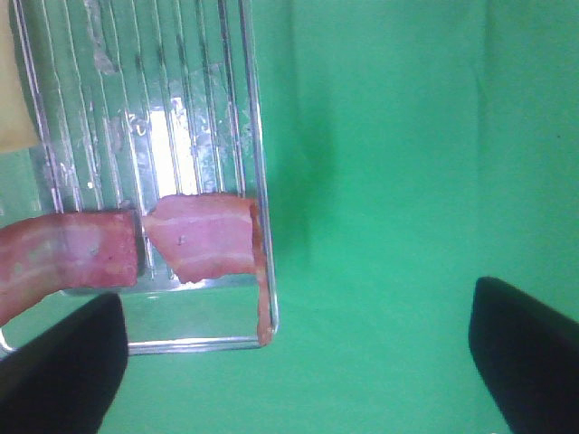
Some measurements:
lateral/vertical alignment correction for the cheese slice
13.1 cm to the left, 2.5 cm up.
lateral/vertical alignment correction for the tray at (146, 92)
7.0 cm to the left, 4.1 cm up.
tool tip to the bacon at (52, 252), distance please
17.5 cm.
How much does the wrist need to advance for the fingertips to be even with the tray?
13.5 cm.
how far till the fingertips are even with the cheese slice
12.2 cm.
